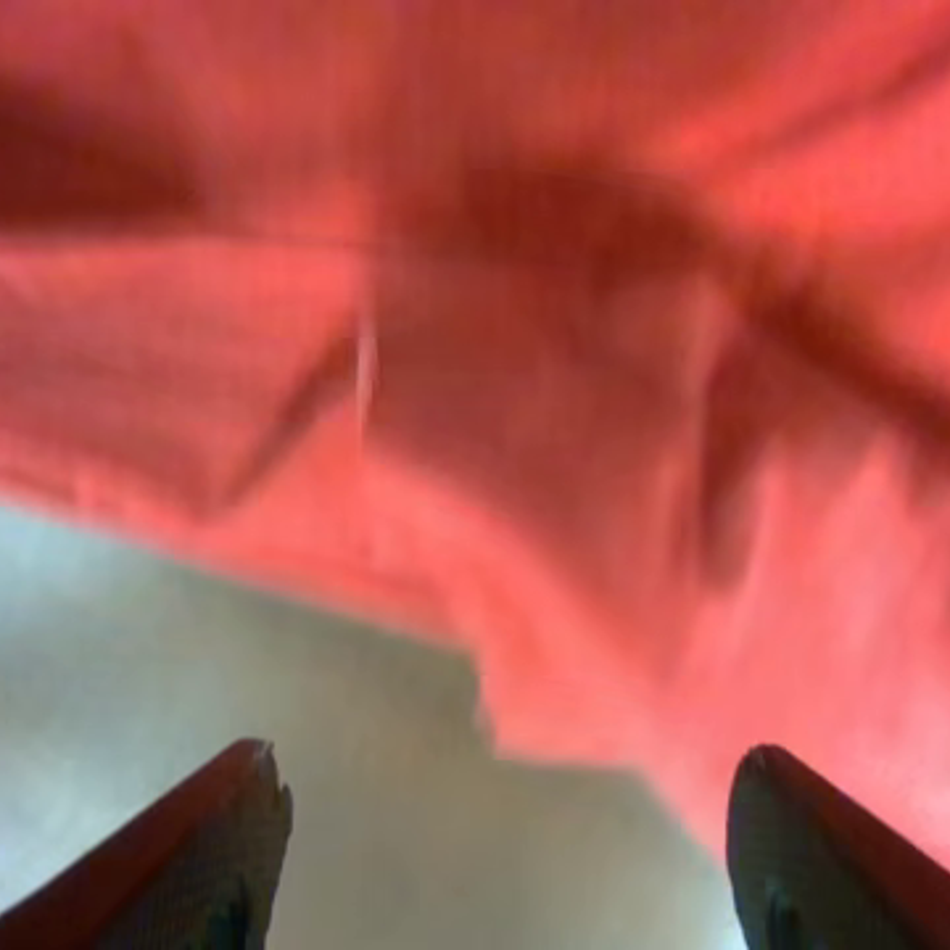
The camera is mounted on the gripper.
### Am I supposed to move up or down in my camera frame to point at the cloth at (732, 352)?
Go up to aim at the cloth.

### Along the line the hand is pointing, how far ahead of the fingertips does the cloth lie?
Estimated 108 millimeters.

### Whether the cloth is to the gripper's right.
yes

